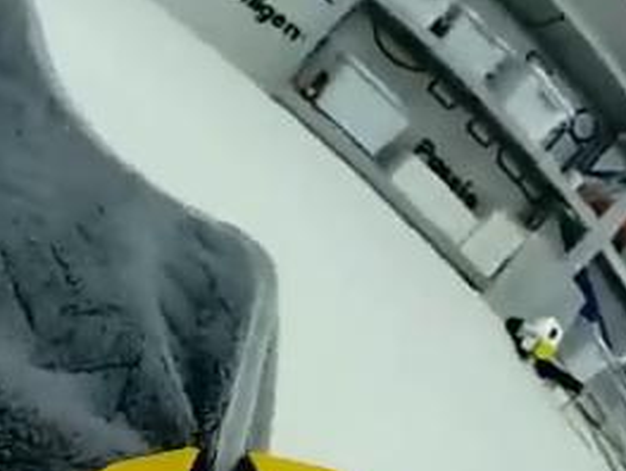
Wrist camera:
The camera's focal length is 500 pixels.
**Question:** What distance is the surface at (355,91) from the camera at, in cm? Use a full sentence.
**Answer:** Along the camera's viewing axis, the surface at (355,91) is 217.7 cm out.

**Question:** Which is the more distant of the surface at (163,165) and the surface at (539,448)? Use a full sentence.
**Answer:** Of the surface at (163,165) and the surface at (539,448), the more distant from the viewpoint is the surface at (539,448).

**Question:** What's the range from the camera to the surface at (555,153), in cm? Use a full sentence.
**Answer:** From the look of it, the surface at (555,153) is 264.9 cm from the camera.

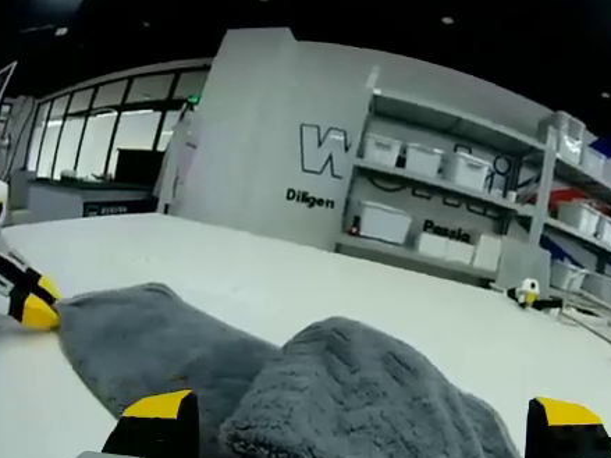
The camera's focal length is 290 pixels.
**Question:** What distance is the surface at (508,145) from the camera at, in cm? Use a full sentence.
**Answer:** Along the camera's viewing axis, the surface at (508,145) is 203.7 cm out.

**Question:** Which is the more distant of the surface at (390,233) and the surface at (180,183)? Use a full sentence.
**Answer:** Of the surface at (390,233) and the surface at (180,183), the more distant from the viewpoint is the surface at (180,183).

**Question:** What's the range from the camera to the surface at (231,308), in cm? Use a full sentence.
**Answer:** From the look of it, the surface at (231,308) is 38.6 cm from the camera.

